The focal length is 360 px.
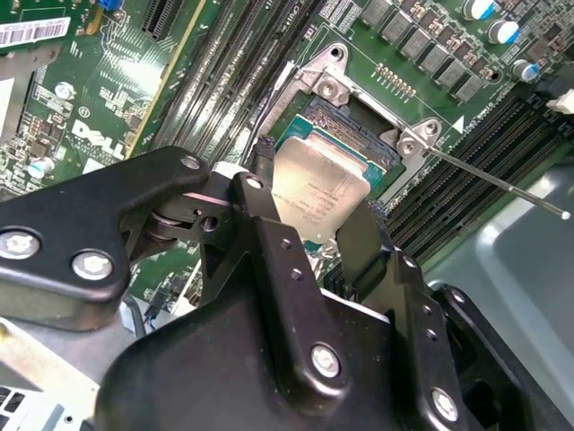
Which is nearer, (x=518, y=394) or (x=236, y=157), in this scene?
(x=518, y=394)

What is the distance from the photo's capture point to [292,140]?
0.137 meters

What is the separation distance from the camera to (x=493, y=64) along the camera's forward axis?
0.149 metres

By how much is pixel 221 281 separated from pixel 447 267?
0.151 metres

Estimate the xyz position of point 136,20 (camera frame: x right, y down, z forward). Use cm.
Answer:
(-6.2, -8.0, 14.6)

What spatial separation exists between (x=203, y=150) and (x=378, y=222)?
9.0 cm

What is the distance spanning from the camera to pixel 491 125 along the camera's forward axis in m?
0.159

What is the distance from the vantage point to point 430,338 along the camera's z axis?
0.085m

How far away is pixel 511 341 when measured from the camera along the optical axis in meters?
0.150

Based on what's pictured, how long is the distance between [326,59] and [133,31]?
0.082m

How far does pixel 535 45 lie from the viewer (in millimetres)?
143

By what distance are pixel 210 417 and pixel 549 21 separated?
0.593ft

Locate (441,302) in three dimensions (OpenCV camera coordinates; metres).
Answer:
(0.049, 0.028, 0.111)

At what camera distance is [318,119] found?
0.162 metres

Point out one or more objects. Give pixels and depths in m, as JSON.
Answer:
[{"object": "lever rod", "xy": [492, 180], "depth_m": 0.127}, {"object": "cpu", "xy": [319, 189], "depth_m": 0.148}, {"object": "open socket", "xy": [355, 120], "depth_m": 0.163}]

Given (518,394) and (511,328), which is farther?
(511,328)

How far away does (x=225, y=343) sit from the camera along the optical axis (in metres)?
0.063

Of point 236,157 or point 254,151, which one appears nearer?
point 254,151
